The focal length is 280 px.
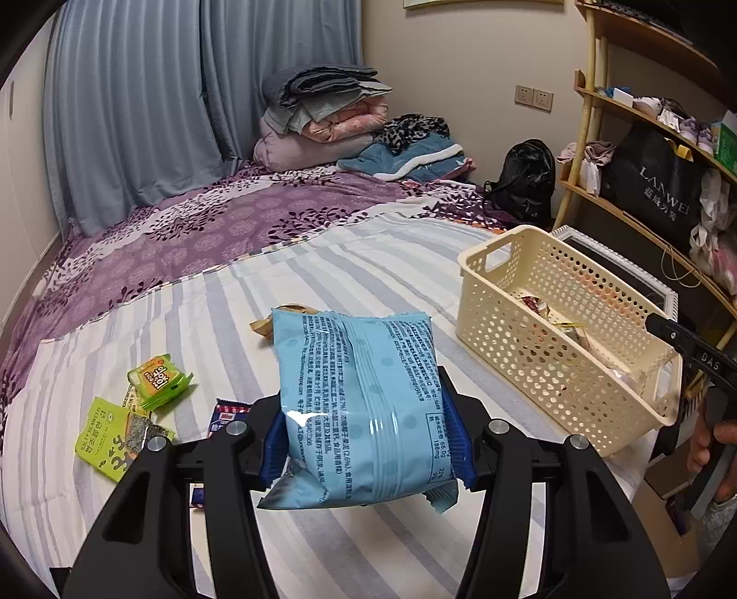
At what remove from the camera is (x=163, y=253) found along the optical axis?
2.259ft

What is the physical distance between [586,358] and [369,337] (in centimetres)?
19.5

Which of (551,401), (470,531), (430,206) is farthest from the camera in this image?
(430,206)

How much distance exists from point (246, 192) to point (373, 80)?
855 mm

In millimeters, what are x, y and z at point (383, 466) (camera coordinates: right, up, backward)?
(6, -52, -80)

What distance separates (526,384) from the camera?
262 millimetres

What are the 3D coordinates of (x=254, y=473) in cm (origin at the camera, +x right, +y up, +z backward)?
(-3.0, -4.7, -6.3)

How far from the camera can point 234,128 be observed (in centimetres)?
112.5

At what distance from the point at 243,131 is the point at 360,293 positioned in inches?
53.51

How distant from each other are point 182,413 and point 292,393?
0.261 meters

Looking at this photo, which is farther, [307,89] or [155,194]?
[155,194]

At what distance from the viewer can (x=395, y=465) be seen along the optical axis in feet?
0.265

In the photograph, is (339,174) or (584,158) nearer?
(584,158)

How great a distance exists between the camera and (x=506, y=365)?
0.904 feet

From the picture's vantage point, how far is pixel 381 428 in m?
0.085

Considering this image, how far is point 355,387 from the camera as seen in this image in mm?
95

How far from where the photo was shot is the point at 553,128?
30.44 inches
